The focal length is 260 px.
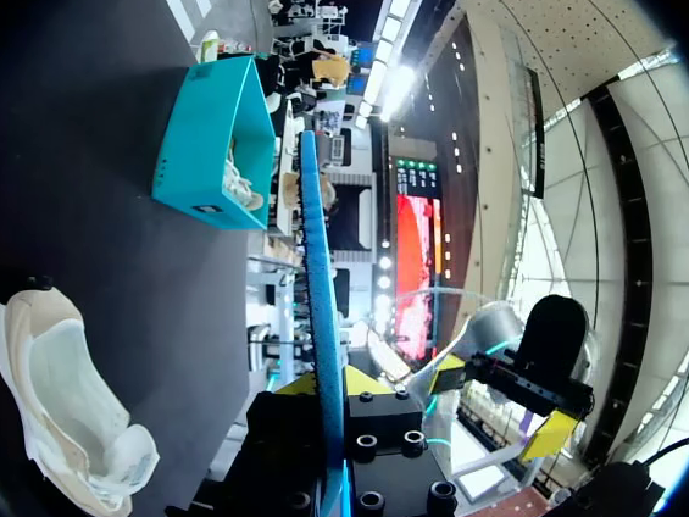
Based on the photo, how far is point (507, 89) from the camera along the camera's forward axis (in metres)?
4.283

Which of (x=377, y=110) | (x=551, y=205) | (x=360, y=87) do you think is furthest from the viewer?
(x=377, y=110)

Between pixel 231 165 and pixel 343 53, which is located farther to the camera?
pixel 343 53

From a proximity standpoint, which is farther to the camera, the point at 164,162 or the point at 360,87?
the point at 360,87

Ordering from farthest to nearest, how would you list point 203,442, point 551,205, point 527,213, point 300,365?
point 527,213, point 551,205, point 300,365, point 203,442

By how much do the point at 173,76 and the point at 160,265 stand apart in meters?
0.361

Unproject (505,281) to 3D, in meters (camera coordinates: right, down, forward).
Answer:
(3.635, 0.472, 4.996)

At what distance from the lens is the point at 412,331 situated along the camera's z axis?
20.353ft

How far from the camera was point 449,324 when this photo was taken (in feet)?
19.660

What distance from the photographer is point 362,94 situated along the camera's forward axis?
6.089 meters

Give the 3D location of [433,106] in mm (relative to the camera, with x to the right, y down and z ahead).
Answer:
(2548, -4327, 6113)

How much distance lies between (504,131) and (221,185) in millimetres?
6463

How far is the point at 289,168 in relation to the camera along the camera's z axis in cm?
230.4

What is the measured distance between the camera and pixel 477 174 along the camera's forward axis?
5.296 meters

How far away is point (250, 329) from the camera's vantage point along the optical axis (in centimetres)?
321.9

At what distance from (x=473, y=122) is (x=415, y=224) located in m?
3.104

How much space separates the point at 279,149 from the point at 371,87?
5.363m

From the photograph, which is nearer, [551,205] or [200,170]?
[200,170]

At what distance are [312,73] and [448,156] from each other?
4028mm

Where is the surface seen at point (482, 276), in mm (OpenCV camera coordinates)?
(3141, 376, 5278)

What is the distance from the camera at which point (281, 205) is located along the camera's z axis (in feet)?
6.816

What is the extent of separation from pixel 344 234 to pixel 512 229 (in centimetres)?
406.8

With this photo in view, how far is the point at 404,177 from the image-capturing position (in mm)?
6476
